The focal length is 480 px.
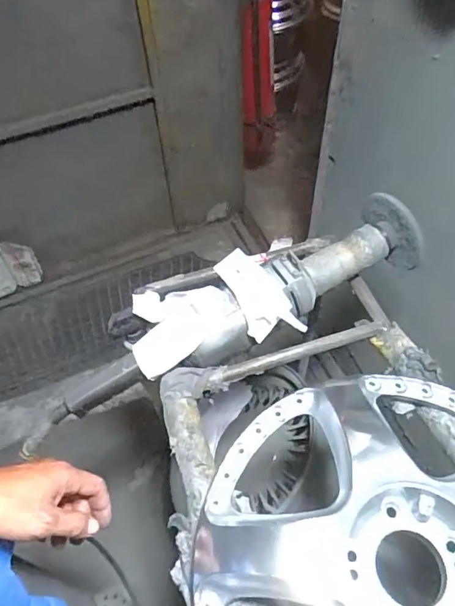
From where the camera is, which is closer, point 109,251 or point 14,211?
point 14,211

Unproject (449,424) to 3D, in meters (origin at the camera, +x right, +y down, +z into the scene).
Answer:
(0.275, 0.150, 0.596)

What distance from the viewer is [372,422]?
0.61 metres

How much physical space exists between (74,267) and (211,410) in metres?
0.77

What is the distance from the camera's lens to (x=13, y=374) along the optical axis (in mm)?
1439

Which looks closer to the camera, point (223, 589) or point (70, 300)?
point (223, 589)

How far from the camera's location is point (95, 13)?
1195 millimetres

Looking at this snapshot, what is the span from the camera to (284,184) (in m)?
1.88

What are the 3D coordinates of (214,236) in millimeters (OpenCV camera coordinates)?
(-45, -239, 1735)

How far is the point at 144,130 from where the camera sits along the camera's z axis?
1.45m

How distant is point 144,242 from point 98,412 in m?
0.59

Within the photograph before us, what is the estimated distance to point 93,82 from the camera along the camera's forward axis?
4.282 ft

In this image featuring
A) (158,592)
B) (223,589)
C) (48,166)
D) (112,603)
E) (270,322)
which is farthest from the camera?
(48,166)

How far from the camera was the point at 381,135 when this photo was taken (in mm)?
954

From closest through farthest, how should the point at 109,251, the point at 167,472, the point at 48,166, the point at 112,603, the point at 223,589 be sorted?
the point at 223,589
the point at 112,603
the point at 167,472
the point at 48,166
the point at 109,251

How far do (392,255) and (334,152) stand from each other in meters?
0.37

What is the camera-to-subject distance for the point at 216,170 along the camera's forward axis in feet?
5.38

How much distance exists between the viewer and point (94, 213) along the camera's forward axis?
155.0 cm

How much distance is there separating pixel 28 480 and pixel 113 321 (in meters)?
0.28

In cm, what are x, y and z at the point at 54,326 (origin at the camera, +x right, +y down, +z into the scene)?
(-54.7, 7.5, 152.7)

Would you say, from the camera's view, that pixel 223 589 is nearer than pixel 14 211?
Yes

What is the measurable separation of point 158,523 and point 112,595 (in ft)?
0.63

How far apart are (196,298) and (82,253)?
102.9cm
